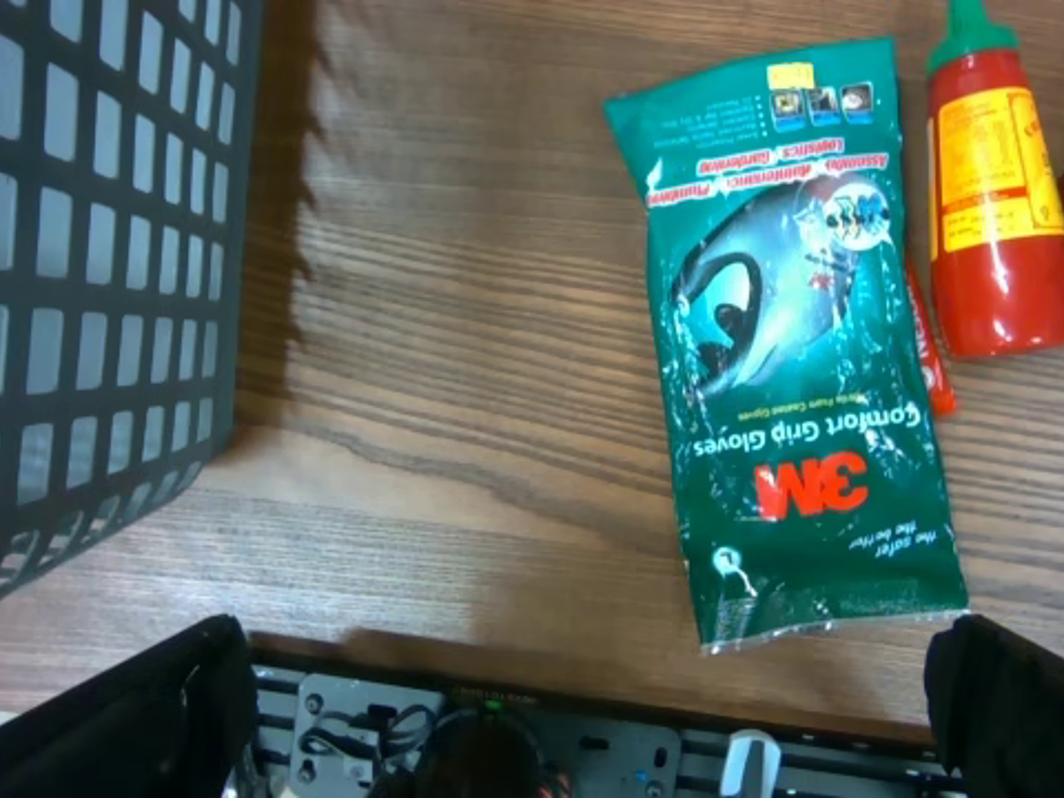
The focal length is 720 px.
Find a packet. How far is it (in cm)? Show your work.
Location: (761, 142)
Opposite edges: (746, 60), (834, 623)
Size in the image = √((834 - 746)² + (623 - 60)²) = 570 px
Real size ≈ 28.3 cm
Depth = focal length × real size / size in the image = 720 × 28.3 / 570 = 35.7 cm
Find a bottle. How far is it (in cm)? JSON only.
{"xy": [1003, 269], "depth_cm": 32.2}
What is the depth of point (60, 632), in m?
0.39
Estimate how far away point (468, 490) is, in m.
0.39
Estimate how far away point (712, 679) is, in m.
0.39
